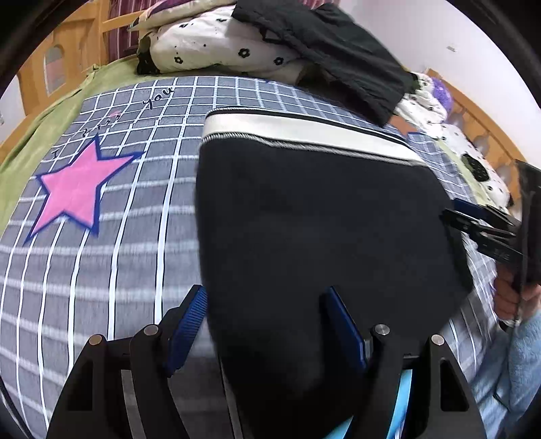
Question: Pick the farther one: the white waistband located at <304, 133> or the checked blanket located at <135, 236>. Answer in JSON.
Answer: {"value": "white waistband"}

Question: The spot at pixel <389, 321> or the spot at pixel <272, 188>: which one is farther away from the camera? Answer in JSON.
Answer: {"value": "spot at pixel <272, 188>"}

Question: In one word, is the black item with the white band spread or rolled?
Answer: Spread

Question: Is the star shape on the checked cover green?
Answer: No, the star is pink with a dark outline.

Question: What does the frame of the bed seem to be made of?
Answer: Light brown wood

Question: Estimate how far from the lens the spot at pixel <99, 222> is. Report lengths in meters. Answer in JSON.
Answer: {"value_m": 0.152}

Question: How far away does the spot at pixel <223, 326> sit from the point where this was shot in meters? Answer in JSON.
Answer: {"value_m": 0.110}

